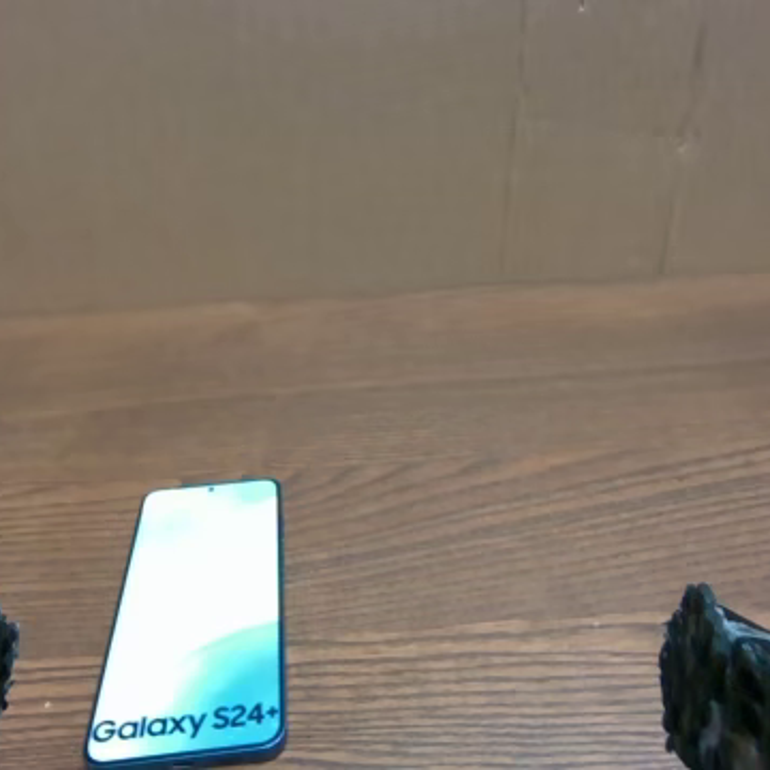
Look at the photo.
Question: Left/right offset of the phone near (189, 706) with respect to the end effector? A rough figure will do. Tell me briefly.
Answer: 60 mm left, more or less.

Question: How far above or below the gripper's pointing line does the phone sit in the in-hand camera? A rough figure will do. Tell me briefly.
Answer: Around 157 mm down, I think.

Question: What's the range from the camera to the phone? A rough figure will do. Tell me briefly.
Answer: About 268 mm from the camera.

